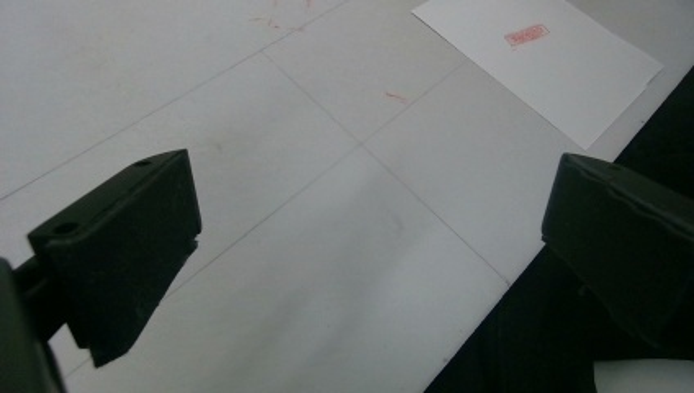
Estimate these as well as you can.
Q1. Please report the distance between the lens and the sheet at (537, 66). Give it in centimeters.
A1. 23.9cm

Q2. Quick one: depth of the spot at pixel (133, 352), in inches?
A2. 6.0in

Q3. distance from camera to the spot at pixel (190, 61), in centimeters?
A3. 21.8cm

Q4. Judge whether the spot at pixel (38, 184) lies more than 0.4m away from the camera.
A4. no

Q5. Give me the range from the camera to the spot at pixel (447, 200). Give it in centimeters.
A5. 19.3cm

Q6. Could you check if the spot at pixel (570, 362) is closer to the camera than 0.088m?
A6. no

